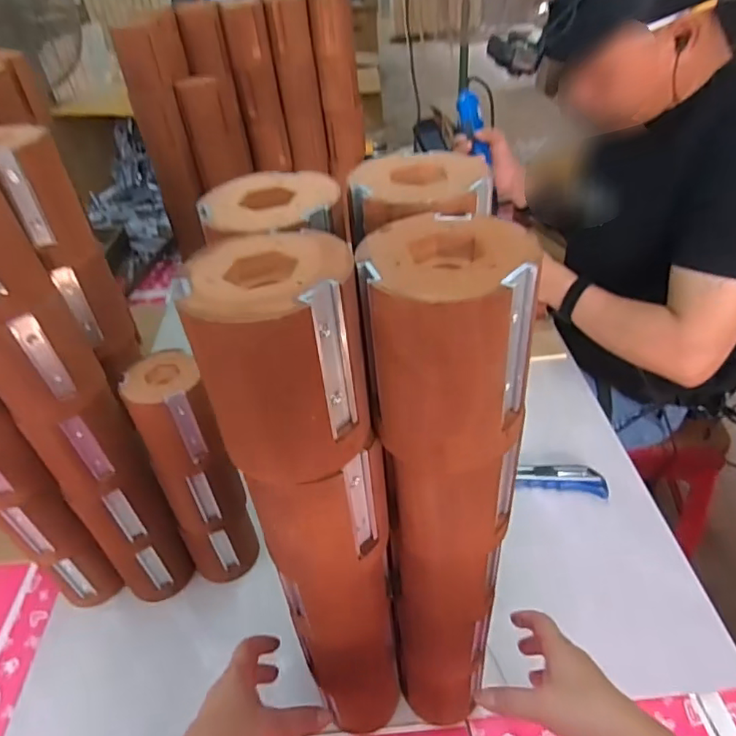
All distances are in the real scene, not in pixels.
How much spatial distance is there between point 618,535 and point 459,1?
7.164 ft

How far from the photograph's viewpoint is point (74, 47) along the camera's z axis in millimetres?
1890

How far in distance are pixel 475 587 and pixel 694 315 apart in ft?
1.666

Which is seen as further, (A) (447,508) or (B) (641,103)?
(B) (641,103)

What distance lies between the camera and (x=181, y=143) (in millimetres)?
1006

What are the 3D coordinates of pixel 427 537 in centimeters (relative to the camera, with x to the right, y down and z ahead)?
(3.5, 10.0, 32.5)

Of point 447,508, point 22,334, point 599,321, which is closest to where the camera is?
point 447,508

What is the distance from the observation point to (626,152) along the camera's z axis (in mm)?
807

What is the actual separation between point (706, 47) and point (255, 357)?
75.5cm

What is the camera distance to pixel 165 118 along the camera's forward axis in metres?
0.969

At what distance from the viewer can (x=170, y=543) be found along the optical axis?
62.1 centimetres

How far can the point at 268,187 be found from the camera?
313mm

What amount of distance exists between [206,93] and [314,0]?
9.94 inches

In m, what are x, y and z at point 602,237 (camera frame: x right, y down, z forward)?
(0.366, -0.203, 0.854)

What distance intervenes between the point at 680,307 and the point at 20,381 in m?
0.734

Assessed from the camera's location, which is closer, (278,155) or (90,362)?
(90,362)

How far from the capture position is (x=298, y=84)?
106.2 cm

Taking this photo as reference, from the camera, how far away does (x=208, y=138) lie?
3.355ft

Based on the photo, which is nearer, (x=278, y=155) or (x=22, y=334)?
(x=22, y=334)

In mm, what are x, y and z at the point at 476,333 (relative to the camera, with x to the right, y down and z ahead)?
(43, -13, 215)

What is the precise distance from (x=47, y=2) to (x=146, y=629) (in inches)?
85.48

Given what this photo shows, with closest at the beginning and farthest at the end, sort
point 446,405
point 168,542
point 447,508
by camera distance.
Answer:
point 446,405 → point 447,508 → point 168,542

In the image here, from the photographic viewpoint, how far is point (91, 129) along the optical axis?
1.389 m
